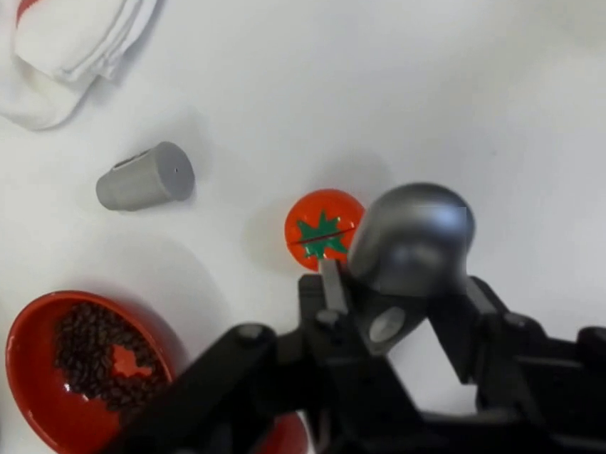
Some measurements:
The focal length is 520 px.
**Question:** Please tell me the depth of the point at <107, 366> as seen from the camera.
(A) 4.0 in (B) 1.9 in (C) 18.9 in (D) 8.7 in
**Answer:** (C) 18.9 in

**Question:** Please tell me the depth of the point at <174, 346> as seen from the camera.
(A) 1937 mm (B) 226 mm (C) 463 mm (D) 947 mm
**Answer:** (C) 463 mm

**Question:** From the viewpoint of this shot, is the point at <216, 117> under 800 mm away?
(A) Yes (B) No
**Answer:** (A) Yes

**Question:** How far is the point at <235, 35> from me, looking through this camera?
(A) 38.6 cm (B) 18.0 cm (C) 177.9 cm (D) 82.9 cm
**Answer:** (A) 38.6 cm

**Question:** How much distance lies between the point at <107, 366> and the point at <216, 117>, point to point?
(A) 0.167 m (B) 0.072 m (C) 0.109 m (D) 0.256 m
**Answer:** (D) 0.256 m

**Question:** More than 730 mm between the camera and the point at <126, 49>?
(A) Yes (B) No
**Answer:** (B) No

